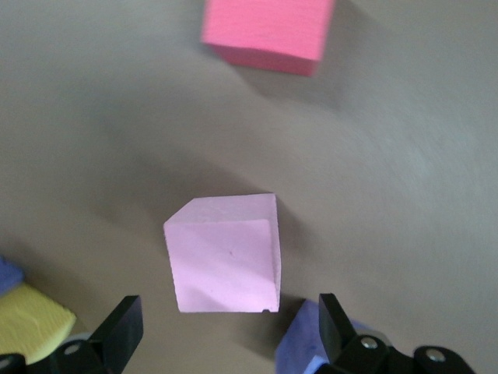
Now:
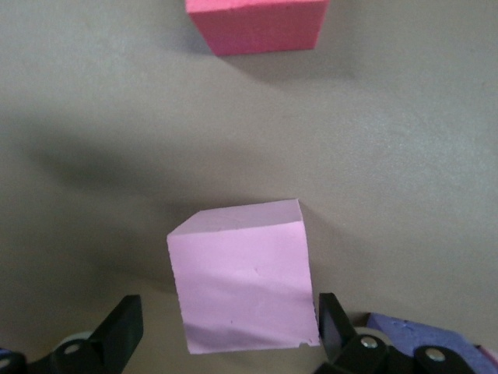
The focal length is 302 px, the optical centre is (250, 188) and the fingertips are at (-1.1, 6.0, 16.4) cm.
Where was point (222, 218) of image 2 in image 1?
[210, 209]
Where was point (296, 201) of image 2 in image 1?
[273, 195]
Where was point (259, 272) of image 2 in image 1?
[233, 255]
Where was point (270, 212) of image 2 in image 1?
[248, 206]
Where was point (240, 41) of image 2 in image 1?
[248, 61]
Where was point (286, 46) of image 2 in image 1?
[286, 70]
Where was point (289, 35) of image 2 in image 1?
[288, 66]
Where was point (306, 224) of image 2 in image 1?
[277, 215]
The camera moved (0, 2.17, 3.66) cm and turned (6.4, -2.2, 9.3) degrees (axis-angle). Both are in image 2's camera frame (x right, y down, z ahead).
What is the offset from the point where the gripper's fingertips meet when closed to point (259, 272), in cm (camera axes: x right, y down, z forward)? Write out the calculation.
In image 1: (233, 255)
Lens distortion: small
Without the rotation = (233, 255) rotated by (-6.4, 2.2, -9.3) degrees = (258, 292)
Shift in y = 292 - 272 = 20 px
Pixels from centre = 292 - 188 = 104 px
Depth = (focal length × move down - pixels from centre × move ahead) / shift = (302 × 2.17 - 104 × 3.66) / 20 = (655.34 - 380.64) / 20 = 274.7 / 20 = 13.7 cm
Right of the camera = (x - centre x) × depth / focal length = (259 - 250) × 13.7 / 302 = 0.4 cm
Down from the camera = (y - centre y) × depth / focal length = (272 - 188) × 13.7 / 302 = 3.8 cm
From the fingertips = (right, down, depth) - fingertips = (0.4, 3.8, 13.7) - (-1.1, 6.0, 16.4) = (1.5, -2.2, -2.7) cm
Would the fingertips close on that exact spot? no
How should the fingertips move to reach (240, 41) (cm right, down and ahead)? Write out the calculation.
In image 1: (248, 61)
Lens distortion: small
Without the rotation = (248, 61) rotated by (-6.4, 2.2, -9.3) degrees = (242, 100)
Shift in y = 100 - 41 = 59 px
Pixels from centre = 100 - 188 = -88 px
Depth = (focal length × move down - pixels from centre × move ahead) / shift = (302 × 2.17 - (-88) × 3.66) / 59 = (655.34 - (-322.08)) / 59 = 977.42 / 59 = 16.6 cm
Right of the camera = (x - centre x) × depth / focal length = (240 - 250) × 16.6 / 302 = -0.5 cm
Down from the camera = (y - centre y) × depth / focal length = (41 - 188) × 16.6 / 302 = -8.1 cm
From the fingertips = (right, down, depth) - fingertips = (-0.5, -8.1, 16.6) - (-1.1, 6.0, 16.4) = (0.6, -14.1, 0.2) cm
Would the fingertips close on that exact spot? no
